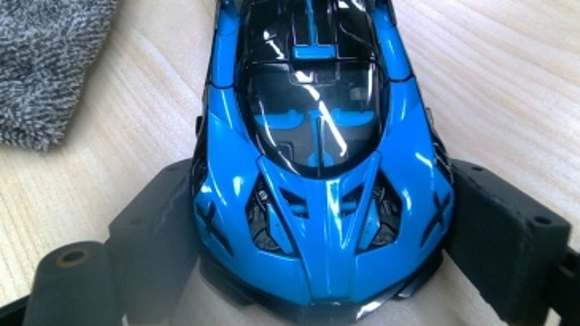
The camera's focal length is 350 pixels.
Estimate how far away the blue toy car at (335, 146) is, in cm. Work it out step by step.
Actual size ≈ 5.7 cm
Opposite edges: (197, 146), (440, 146)
Apparent size = 440 - 197 = 243 px
Distance = focal length × actual size / apparent size = 350 × 5.7 / 243 = 8.2 cm
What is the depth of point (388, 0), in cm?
10.4
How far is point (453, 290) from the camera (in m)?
0.096
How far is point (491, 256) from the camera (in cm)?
7.0
